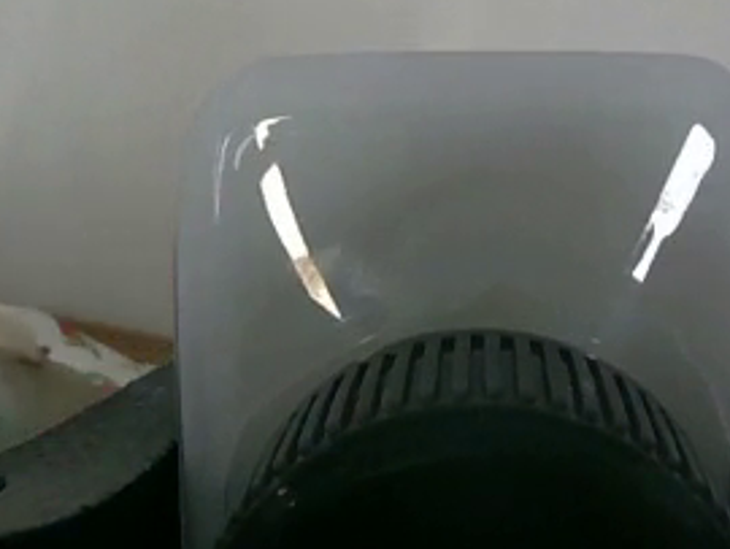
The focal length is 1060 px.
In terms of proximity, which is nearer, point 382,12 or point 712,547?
point 712,547

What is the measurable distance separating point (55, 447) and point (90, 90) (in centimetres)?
40.7

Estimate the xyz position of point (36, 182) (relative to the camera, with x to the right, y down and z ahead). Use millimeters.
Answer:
(-138, -40, 472)

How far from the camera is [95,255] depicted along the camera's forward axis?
1.525 feet

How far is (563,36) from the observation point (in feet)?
1.511

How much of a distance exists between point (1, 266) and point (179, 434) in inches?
15.67

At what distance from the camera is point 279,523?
73mm

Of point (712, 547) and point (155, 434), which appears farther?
point (155, 434)

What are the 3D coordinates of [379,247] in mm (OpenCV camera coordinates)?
(1, -2, 92)

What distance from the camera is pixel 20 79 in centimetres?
47.9

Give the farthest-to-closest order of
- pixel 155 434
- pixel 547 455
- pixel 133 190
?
pixel 133 190, pixel 155 434, pixel 547 455

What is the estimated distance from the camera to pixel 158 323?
46.0 cm

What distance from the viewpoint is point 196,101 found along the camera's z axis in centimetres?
47.0

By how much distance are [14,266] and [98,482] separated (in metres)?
0.406

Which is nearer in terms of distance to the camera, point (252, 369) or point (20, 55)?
point (252, 369)

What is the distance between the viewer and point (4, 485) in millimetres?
82

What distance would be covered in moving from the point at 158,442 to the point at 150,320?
37.6 cm

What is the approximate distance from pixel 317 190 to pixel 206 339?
1.6 cm

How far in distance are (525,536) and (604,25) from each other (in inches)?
16.55

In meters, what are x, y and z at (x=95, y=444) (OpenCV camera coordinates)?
(-0.021, 0.013, 0.091)

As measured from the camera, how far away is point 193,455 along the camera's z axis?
0.090 metres

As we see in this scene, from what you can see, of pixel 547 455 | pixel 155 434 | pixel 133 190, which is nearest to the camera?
pixel 547 455

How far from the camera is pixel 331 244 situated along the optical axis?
0.092 meters
